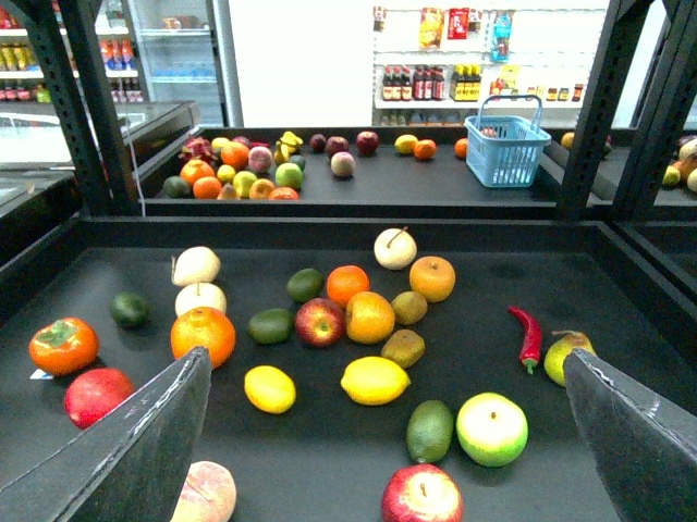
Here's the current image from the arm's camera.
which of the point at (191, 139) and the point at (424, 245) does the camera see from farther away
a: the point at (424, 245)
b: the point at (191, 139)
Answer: b
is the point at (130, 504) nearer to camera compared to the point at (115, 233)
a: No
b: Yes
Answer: b
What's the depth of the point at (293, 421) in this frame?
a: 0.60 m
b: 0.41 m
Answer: a
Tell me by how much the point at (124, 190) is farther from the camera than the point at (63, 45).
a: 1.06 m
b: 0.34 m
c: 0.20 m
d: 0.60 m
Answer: c
